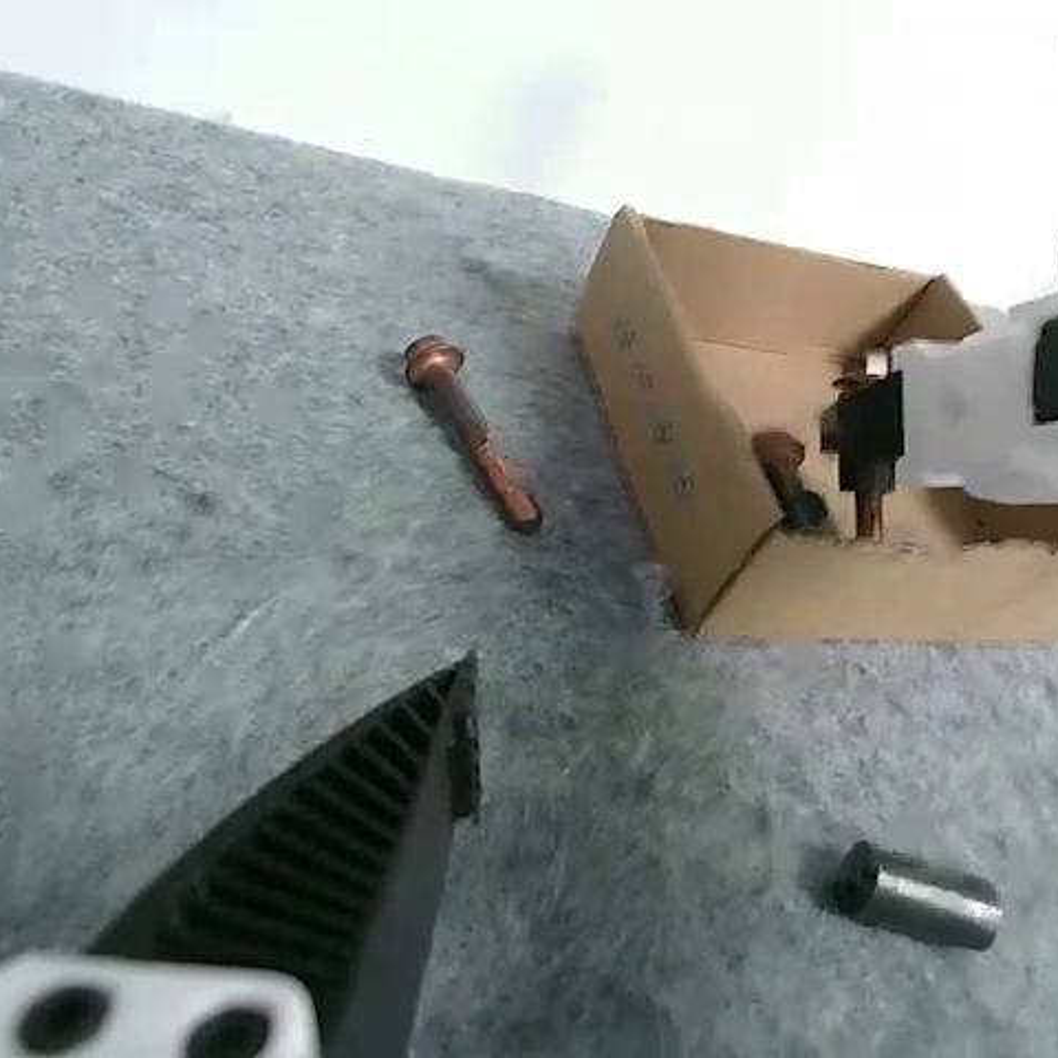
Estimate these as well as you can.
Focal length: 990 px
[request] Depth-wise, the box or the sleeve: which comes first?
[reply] sleeve
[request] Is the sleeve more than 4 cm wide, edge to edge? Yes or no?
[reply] No.
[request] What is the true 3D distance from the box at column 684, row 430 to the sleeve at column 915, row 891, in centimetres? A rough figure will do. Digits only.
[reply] 14
